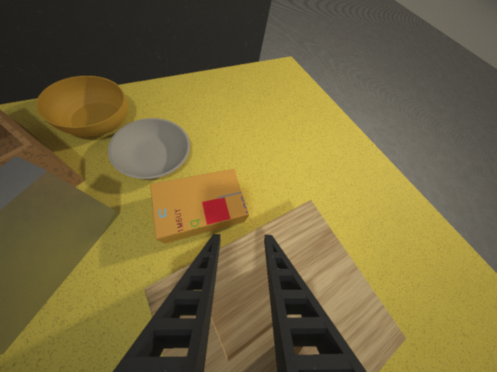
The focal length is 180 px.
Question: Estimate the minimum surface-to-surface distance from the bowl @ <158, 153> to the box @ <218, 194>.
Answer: roughly 13 mm

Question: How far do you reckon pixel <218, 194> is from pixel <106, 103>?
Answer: roughly 230 mm

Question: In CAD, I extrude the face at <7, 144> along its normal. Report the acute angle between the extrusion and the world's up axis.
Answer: roughly 0°

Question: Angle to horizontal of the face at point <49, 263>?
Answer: roughly 90°

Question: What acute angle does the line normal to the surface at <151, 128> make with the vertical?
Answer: roughly 46°

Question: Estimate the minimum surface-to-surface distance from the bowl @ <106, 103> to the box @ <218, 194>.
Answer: roughly 102 mm

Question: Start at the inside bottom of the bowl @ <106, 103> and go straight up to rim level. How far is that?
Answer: roughly 30 mm

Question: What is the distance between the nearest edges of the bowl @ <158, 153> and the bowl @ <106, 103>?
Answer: roughly 6 mm

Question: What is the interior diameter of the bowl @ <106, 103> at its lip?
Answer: roughly 89 mm

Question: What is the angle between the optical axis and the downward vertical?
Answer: roughly 27°

